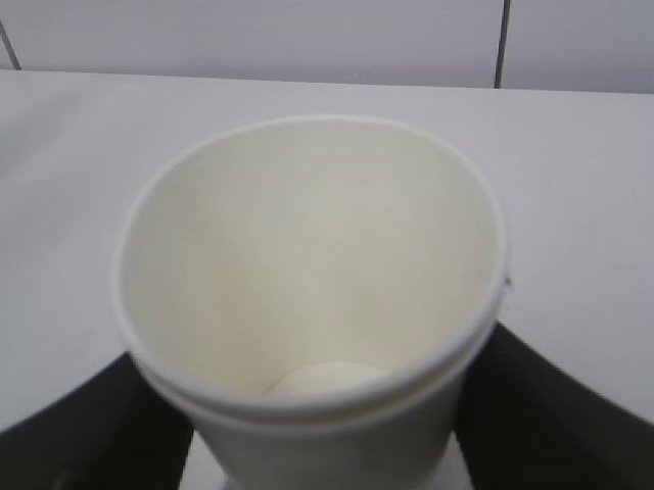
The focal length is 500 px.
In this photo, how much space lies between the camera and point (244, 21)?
364 mm

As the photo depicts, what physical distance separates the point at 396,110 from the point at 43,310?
22.1cm

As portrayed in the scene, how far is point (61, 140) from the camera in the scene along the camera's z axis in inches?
12.81

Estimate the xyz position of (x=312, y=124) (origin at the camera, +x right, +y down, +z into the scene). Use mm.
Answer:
(-4, -23, 114)

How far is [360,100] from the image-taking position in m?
0.332

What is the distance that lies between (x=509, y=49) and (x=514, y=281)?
18.9 centimetres

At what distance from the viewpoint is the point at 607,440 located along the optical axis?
0.067 metres

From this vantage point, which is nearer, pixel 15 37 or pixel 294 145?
pixel 294 145

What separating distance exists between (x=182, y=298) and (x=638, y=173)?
22.6cm

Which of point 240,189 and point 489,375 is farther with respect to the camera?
point 240,189

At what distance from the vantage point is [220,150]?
4.33 inches

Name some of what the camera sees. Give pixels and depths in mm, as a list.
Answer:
- cup [308,265]: 133 mm

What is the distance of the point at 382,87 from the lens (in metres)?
0.345

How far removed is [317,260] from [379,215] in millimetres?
22

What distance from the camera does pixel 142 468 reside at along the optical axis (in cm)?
8.1

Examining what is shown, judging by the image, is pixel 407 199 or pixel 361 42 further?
pixel 361 42

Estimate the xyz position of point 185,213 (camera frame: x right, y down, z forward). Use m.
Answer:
(-0.030, -0.003, 0.105)

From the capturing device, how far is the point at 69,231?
246mm
